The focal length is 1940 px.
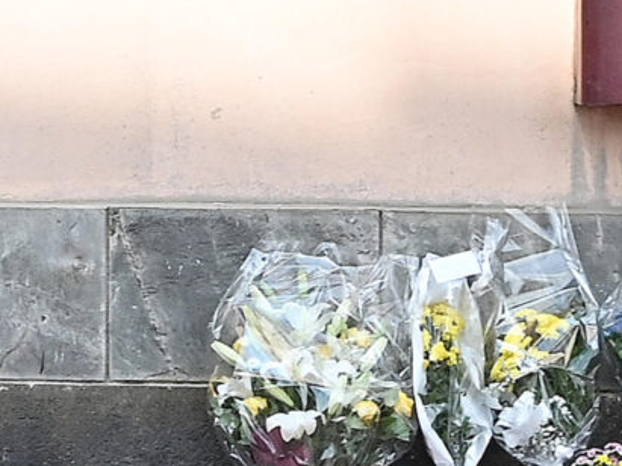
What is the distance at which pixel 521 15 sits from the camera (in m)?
6.52

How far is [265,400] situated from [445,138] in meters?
1.10

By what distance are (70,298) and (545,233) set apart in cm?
161

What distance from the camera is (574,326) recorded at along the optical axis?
6.27m

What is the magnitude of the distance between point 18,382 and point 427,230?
1.47 metres

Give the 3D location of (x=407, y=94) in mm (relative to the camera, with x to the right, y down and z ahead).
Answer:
(326, -467, 6542)

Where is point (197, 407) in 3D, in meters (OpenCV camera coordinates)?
(-0.38, 0.59, 6.53)

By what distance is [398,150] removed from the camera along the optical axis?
6.55 meters

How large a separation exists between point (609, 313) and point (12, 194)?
2036 mm

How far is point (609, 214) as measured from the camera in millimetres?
6536

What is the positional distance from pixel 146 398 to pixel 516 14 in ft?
5.89

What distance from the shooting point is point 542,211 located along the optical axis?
655cm

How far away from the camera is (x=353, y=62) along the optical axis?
654cm

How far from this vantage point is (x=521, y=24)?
6.53m

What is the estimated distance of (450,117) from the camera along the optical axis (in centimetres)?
655

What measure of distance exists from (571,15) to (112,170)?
64.1 inches

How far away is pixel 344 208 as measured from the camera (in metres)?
6.55

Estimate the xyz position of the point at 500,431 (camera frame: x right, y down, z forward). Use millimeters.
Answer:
(600, 631, 6257)
